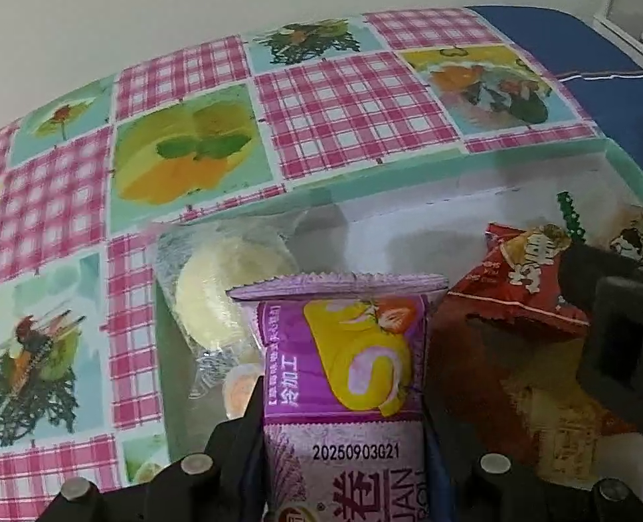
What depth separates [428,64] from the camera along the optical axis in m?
0.30

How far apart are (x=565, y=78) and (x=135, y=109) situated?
38.2 cm

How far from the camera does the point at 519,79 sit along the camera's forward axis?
29.4cm

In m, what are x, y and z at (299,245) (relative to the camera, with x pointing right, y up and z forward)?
(-0.012, 0.008, 0.219)

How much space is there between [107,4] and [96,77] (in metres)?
0.08

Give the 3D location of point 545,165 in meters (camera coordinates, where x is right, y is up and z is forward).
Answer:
(0.140, 0.062, 0.225)

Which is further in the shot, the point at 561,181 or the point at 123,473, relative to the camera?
the point at 561,181

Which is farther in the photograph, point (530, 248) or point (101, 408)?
point (101, 408)

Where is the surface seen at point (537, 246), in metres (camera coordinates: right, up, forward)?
(0.091, 0.007, 0.155)

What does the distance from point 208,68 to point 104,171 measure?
0.424ft

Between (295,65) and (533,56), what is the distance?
0.744 ft

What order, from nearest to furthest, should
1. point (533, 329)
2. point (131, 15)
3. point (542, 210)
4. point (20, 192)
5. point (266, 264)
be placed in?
point (533, 329) → point (266, 264) → point (542, 210) → point (20, 192) → point (131, 15)

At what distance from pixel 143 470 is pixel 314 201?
0.16 metres

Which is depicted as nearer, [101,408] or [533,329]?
[533,329]

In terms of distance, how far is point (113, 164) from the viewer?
0.27 meters

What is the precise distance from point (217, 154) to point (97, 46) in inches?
8.20

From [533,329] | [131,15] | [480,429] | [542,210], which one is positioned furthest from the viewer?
[131,15]

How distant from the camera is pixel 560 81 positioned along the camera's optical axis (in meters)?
0.30

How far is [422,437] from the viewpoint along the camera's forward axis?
86 mm

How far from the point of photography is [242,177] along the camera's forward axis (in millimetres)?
253

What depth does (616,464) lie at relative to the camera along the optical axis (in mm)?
138

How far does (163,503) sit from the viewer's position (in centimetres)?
6.2

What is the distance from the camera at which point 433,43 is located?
327 millimetres
